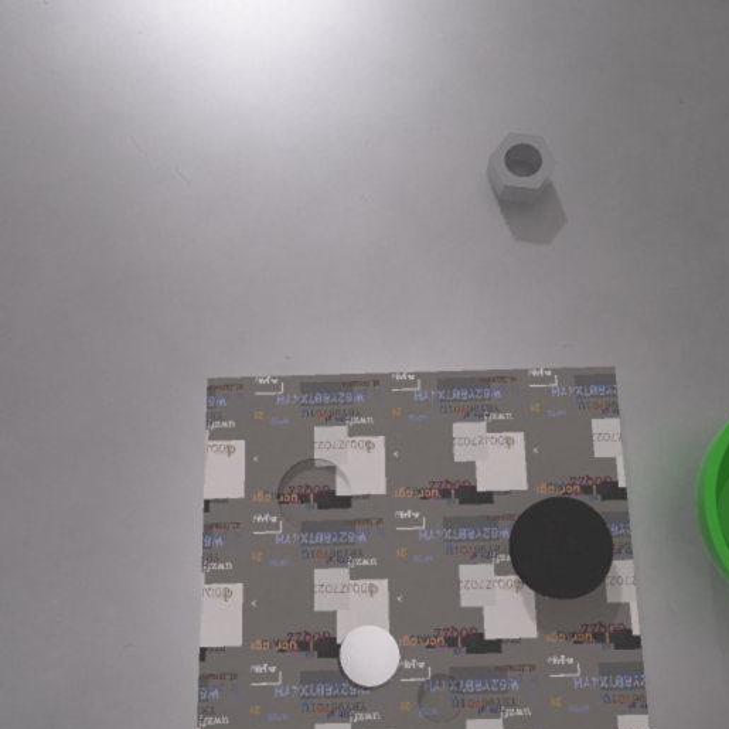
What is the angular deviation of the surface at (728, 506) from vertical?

About 90 deg

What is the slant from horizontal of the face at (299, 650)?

About 0 deg

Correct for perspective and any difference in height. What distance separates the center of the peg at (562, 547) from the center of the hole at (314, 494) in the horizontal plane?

About 0.12 m

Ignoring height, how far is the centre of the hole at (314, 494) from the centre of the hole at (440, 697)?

About 0.11 m

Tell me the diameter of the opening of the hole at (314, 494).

About 0.04 m

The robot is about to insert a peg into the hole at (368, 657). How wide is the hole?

About 0.03 m

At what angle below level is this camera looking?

About 74 deg

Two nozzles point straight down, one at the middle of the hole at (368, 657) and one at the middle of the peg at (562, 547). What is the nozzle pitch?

About 0.10 m

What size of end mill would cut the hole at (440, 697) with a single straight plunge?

About 0.02 m

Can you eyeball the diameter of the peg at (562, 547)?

About 0.05 m

